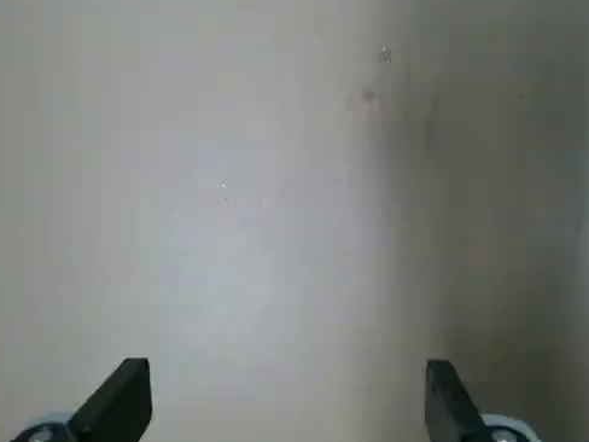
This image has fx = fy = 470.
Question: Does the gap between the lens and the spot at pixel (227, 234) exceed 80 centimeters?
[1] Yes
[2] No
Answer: [2]

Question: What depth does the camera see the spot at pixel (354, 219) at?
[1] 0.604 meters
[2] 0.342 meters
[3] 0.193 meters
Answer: [1]

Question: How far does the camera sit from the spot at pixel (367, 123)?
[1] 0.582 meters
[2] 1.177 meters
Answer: [1]

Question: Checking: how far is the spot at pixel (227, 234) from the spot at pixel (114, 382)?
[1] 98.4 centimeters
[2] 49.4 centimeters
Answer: [2]

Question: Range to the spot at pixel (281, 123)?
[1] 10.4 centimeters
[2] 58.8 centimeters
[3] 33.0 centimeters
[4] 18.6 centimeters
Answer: [2]

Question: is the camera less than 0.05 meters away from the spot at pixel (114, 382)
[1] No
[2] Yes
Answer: [1]

